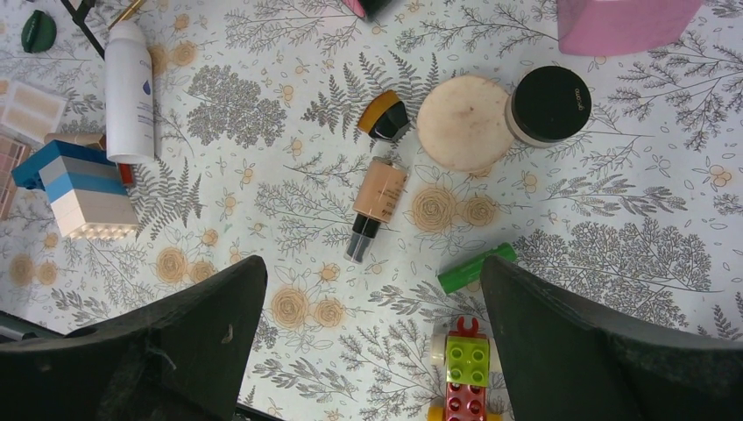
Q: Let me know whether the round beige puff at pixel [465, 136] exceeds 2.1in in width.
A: yep
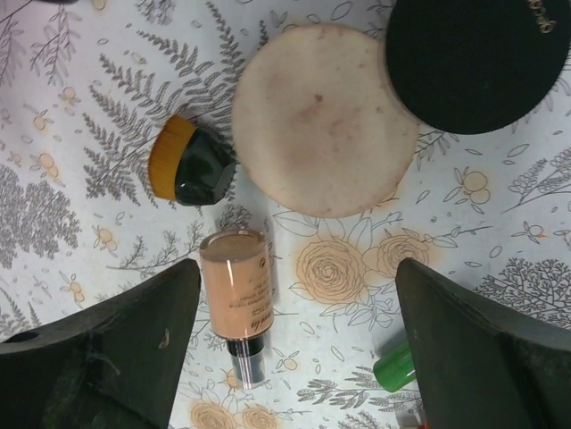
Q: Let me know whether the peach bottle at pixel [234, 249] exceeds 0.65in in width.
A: yep
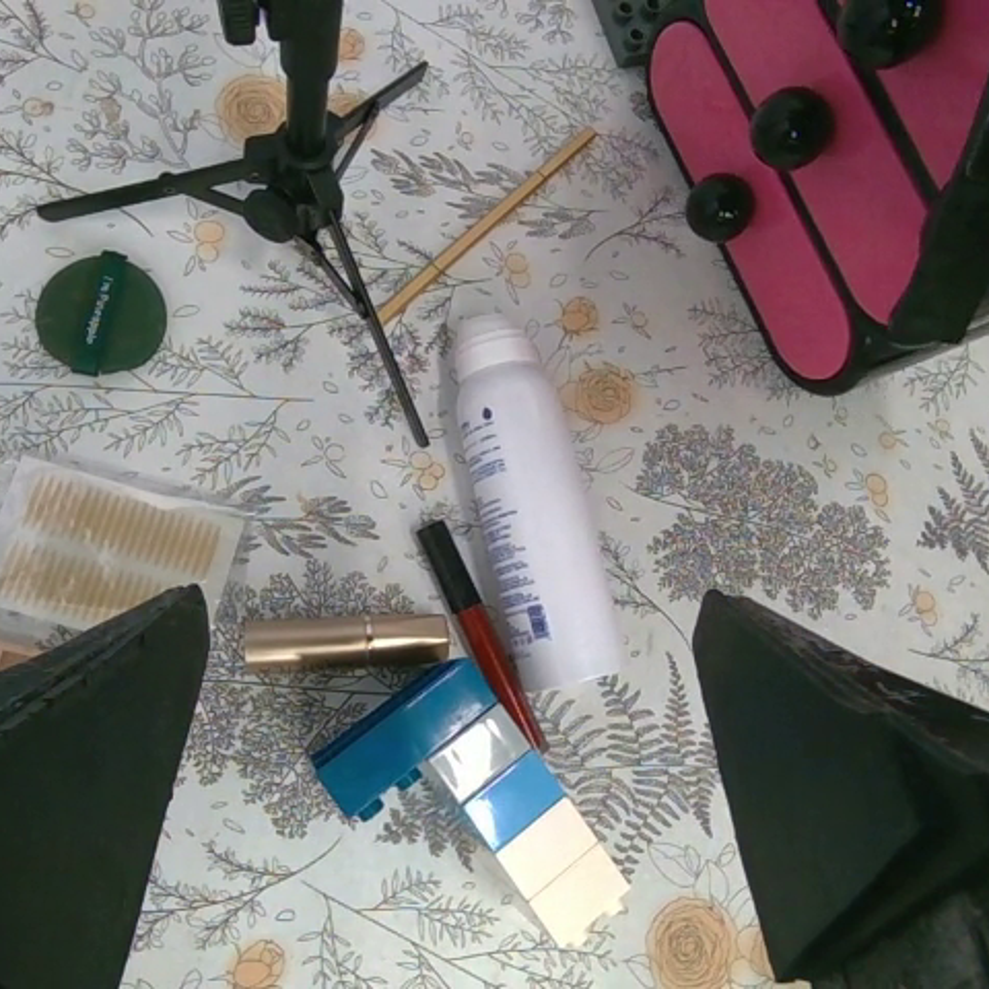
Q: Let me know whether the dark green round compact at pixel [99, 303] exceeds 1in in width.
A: yep
